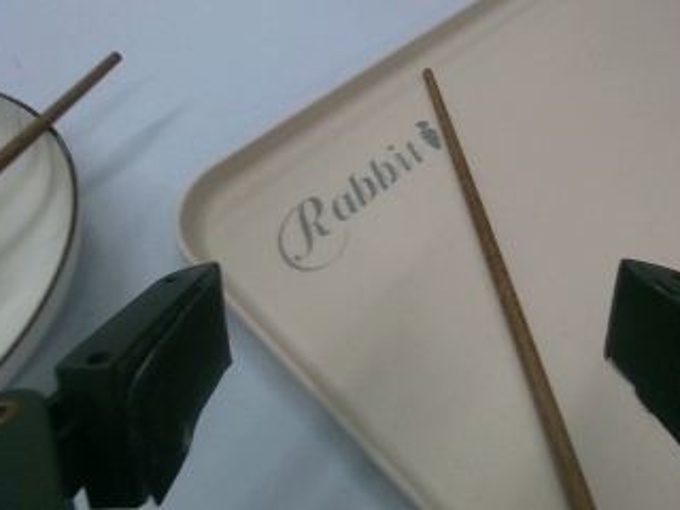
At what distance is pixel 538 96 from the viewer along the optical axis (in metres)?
0.237

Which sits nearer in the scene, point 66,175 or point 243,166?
point 66,175

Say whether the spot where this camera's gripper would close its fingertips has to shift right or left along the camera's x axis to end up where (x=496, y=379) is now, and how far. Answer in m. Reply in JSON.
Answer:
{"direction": "right", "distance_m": 0.038}

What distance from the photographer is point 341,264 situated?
7.39 inches

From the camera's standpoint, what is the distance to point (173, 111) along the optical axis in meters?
0.237

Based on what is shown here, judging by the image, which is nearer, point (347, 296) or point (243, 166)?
point (347, 296)

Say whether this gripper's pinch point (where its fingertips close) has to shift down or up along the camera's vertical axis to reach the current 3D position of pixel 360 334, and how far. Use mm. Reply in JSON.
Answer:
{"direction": "down", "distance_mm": 23}

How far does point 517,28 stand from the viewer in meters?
0.267

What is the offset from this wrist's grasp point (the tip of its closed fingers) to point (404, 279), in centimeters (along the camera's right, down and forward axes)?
(0.8, 0.3, 7.2)

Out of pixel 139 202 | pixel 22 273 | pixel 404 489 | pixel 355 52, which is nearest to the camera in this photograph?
pixel 404 489

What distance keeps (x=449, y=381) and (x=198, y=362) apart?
10.5cm

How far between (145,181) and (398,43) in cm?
16.0

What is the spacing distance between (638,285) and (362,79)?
0.606ft

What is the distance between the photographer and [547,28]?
26.7cm

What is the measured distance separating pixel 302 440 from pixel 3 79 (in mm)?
242

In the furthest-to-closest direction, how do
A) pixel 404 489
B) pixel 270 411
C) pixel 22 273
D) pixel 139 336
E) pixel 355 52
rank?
pixel 355 52 → pixel 22 273 → pixel 270 411 → pixel 404 489 → pixel 139 336

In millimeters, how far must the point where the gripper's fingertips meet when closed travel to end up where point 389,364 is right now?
64

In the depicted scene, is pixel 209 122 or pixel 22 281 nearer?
pixel 22 281

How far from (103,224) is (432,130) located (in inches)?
6.15

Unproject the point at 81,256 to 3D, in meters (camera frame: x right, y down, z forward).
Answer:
(-0.105, 0.000, 0.195)

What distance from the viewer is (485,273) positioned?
18.4 centimetres

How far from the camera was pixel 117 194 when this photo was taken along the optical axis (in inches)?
8.28

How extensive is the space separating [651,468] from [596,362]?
37 millimetres

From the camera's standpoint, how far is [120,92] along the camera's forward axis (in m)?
0.244

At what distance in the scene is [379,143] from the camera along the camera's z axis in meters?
0.221

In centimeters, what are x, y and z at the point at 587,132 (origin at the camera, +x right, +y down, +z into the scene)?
(12.5, -6.2, 22.3)

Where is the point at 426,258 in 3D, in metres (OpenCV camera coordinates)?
(0.036, 0.001, 0.188)
